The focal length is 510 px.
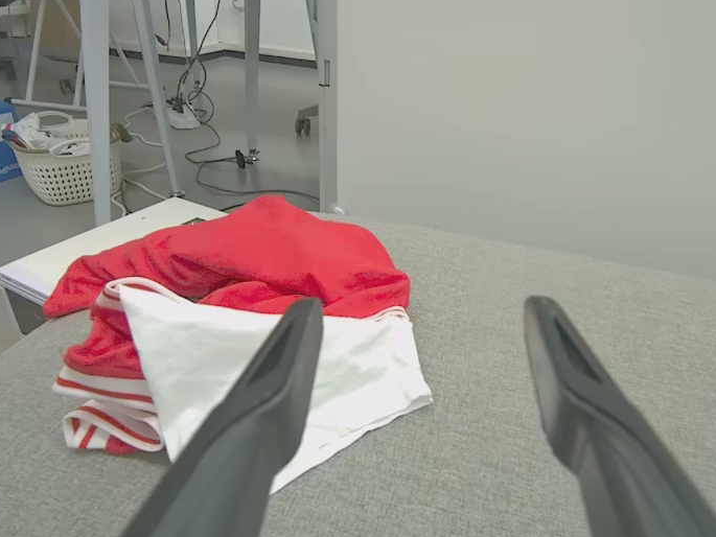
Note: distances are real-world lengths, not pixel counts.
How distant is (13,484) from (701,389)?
1.202 ft

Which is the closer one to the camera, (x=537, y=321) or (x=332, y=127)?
(x=537, y=321)

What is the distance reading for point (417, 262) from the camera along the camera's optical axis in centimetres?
41.3

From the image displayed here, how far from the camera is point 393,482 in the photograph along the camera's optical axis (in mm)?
234

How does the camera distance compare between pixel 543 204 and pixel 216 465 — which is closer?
pixel 216 465

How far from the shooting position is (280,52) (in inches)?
115.51

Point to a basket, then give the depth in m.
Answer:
(62,167), 1.299 m

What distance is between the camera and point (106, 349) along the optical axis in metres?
0.230

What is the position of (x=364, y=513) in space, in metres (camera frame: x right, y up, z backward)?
(0.003, -0.109, -0.223)

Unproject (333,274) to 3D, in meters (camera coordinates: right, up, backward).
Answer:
(-0.014, -0.003, -0.305)

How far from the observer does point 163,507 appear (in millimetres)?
64

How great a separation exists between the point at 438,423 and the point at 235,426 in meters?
0.206

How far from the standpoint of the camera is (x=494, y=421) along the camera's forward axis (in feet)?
0.864

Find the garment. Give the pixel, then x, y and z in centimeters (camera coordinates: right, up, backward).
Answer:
[246, 329], at (-5.1, -2.8, -24.1)

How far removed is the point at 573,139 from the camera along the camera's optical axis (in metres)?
0.609

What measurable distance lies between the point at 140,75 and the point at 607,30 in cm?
253.2

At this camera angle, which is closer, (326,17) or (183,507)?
(183,507)

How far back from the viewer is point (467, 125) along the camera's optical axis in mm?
657

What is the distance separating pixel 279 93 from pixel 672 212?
222.8 cm
